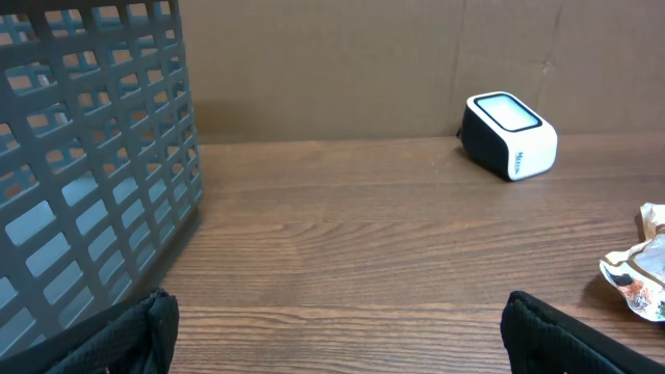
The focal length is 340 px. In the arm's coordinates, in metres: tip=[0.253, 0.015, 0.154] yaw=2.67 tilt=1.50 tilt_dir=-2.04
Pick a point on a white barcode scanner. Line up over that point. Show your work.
White barcode scanner: at (510, 135)
Where the gripper would land: below the picture
Gap right in the picture: about 0.232 m
Gap up in the picture: about 0.358 m
Picture right, in the arm's axes = (cos(yaw), sin(yaw)) = (cos(2.67), sin(2.67)) = (-0.891, 0.454)
Picture up, in the arm's axes = (-sin(yaw), cos(yaw)) = (-0.454, -0.891)
Move = gap right * picture right + gap up * picture up = 0.232 * (-0.891, 0.454) + 0.358 * (-0.454, -0.891) = (-0.369, -0.214) m
Goal = tip + move = (0.253, 0.015) + (-0.369, -0.214) = (-0.116, -0.199) m
Distance to move = sqrt((-0.369)^2 + (-0.214)^2) = 0.427 m
Lined up before the move (within 0.02 m)? 0.427 >= 0.02, so no
